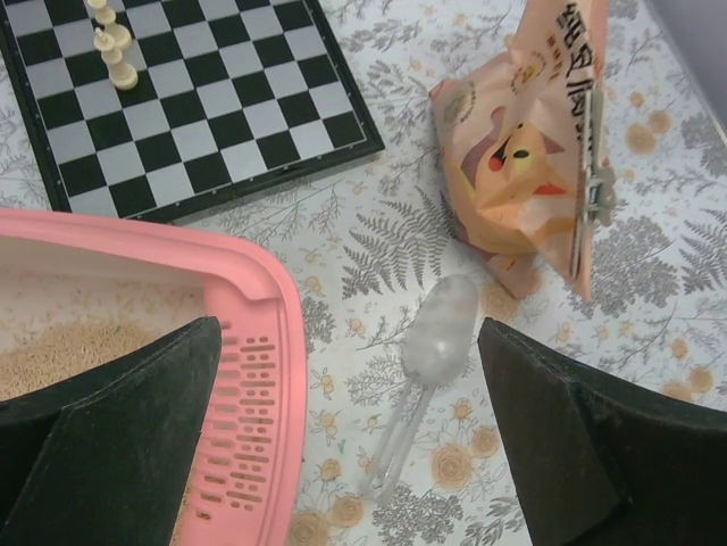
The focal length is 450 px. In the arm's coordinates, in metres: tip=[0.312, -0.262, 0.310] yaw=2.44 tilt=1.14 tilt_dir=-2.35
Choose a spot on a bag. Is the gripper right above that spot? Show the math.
Bag: pixel (531, 179)
Going straight down, the gripper lands at: (306, 366)
Gap right in the image ≈ 0.182 m
Gap up in the image ≈ 0.156 m
Image right, in the arm's axes = (cos(yaw), sin(yaw)) = (cos(2.44), sin(2.44)) = (-0.764, 0.645)
Image up, in the arm's axes = (-sin(yaw), cos(yaw)) = (-0.645, -0.764)
Move = gap right * image right + gap up * image up = 0.182 * (-0.764, 0.645) + 0.156 * (-0.645, -0.764) = (-0.240, -0.002) m
Target = tip + move = (0.312, -0.262) + (-0.240, -0.002) = (0.072, -0.264) m
Distance to move = sqrt((-0.240)^2 + (-0.002)^2) = 0.240 m
Lined up (within 0.02 m)? 0.240 >= 0.02, so no
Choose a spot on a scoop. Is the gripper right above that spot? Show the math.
Scoop: pixel (435, 346)
Going straight down, the gripper lands at: (306, 366)
Gap right in the image ≈ 0.128 m
Gap up in the image ≈ 0.025 m
Image right, in the arm's axes = (cos(yaw), sin(yaw)) = (cos(2.44), sin(2.44)) = (-0.764, 0.645)
Image up, in the arm's axes = (-sin(yaw), cos(yaw)) = (-0.645, -0.764)
Move = gap right * image right + gap up * image up = 0.128 * (-0.764, 0.645) + 0.025 * (-0.645, -0.764) = (-0.114, 0.063) m
Target = tip + move = (0.312, -0.262) + (-0.114, 0.063) = (0.198, -0.199) m
Distance to move = sqrt((-0.114)^2 + 0.063^2) = 0.130 m
Lined up (within 0.02 m)? 0.130 >= 0.02, so no
